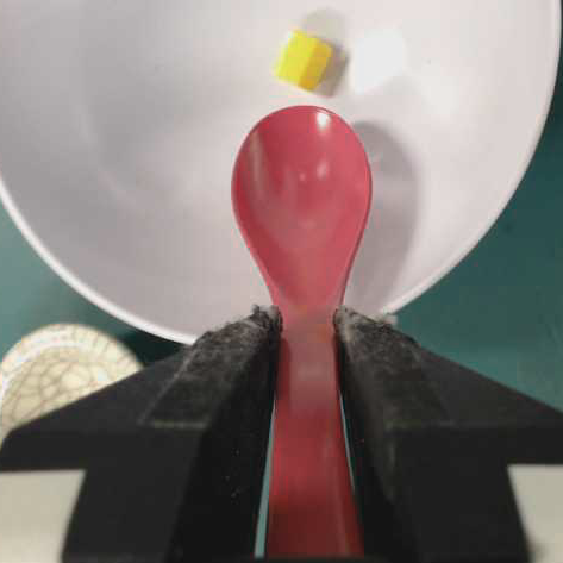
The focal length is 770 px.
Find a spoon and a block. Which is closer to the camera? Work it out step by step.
Spoon: pixel (302, 214), depth ≈ 19.1 cm
Block: pixel (304, 60), depth ≈ 22.7 cm
Compare the depths: 19.1 < 22.7
Answer: spoon
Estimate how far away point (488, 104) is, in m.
0.197
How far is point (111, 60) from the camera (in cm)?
23.1
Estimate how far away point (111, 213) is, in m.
0.221
